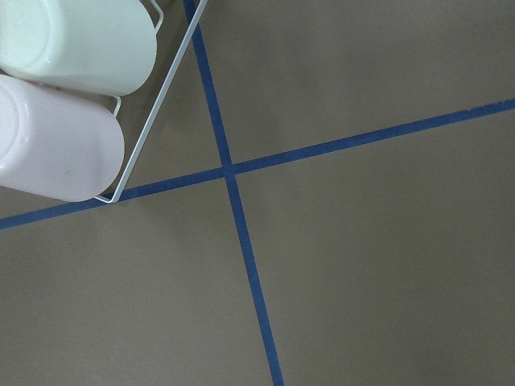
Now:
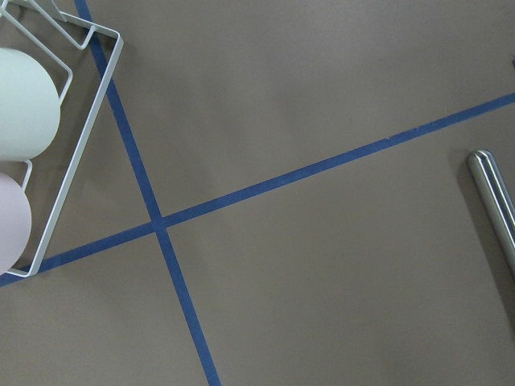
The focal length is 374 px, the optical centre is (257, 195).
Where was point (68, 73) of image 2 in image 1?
[159, 14]
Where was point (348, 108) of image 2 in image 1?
[430, 74]
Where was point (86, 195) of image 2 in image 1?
[165, 136]
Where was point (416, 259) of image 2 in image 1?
[478, 236]
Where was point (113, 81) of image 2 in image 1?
[199, 27]
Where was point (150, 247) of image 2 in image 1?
[219, 190]
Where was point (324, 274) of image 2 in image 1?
[381, 238]
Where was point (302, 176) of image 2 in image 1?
[373, 139]
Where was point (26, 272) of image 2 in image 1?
[109, 199]
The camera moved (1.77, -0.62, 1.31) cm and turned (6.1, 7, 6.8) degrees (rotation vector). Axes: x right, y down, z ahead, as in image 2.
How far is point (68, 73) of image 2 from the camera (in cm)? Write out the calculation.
Same point in image 1: (159, 14)
Lens distortion: small
Without the rotation = (159, 14) rotated by (-6.1, -7, -6.8) degrees = (95, 70)
Disparity in x = 95 − 68 = 27 px
Pixels from centre = 95 − 257 = -162 px
Depth = (focal length × move right − pixels from centre × move ahead) / disparity = (374 × 1.77 − (-162) × 1.31) / 27 = (661.98 − (-212.22)) / 27 = 874.2 / 27 = 32.4 cm
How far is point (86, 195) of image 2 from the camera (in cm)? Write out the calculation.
Same point in image 1: (165, 136)
Lens distortion: small
Without the rotation = (165, 136) rotated by (-6.1, -7, -6.8) degrees = (112, 189)
Disparity in x = 112 − 86 = 26 px
Pixels from centre = 112 − 257 = -145 px
Depth = (focal length × move right − pixels from centre × move ahead) / disparity = (374 × 1.77 − (-145) × 1.31) / 26 = (661.98 − (-189.95)) / 26 = 851.93 / 26 = 32.8 cm
